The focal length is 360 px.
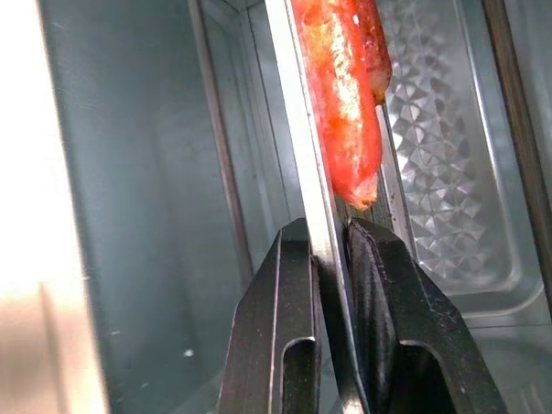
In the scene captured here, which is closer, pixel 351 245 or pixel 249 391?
pixel 249 391

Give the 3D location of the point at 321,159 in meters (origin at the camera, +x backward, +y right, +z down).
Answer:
(-0.085, 0.011, -0.011)

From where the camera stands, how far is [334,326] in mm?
76

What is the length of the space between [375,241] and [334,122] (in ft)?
0.105

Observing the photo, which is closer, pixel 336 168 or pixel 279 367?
pixel 279 367

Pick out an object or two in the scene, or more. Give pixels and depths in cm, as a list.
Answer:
- shiny silver metal tray [307,125]: 8.7 cm

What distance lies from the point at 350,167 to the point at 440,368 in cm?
4.8

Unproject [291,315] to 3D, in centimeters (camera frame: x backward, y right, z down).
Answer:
(-6.1, 0.3, 1.8)

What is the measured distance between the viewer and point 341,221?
0.084m

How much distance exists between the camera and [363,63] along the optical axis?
0.313 feet

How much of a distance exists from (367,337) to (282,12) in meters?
0.078

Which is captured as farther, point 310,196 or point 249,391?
point 310,196

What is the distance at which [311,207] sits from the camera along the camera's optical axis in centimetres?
8.1

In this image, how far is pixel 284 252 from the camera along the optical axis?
0.250 feet

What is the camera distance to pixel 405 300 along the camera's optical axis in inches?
2.50

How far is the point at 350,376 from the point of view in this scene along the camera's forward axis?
0.074 m

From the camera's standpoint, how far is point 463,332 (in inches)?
2.42
